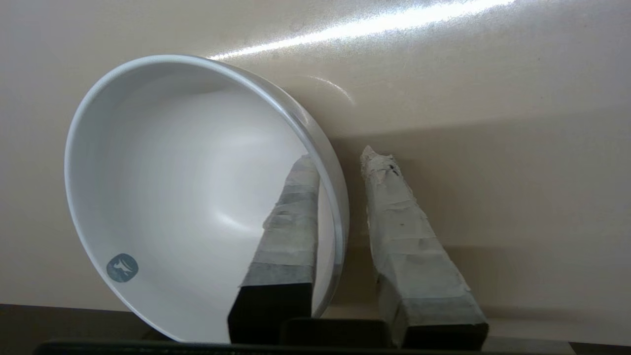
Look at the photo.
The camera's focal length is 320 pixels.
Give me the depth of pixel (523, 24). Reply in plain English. The distance between the lens and pixel (523, 24) is 13.1 centimeters.
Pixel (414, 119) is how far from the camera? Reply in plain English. Pixel (414, 119) is at a depth of 15.0 centimeters.
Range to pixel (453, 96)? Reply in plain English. The distance from the camera to pixel (453, 96) is 14.6 centimeters.
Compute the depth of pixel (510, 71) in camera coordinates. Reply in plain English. The distance from the camera to pixel (510, 71) is 13.8 centimeters.
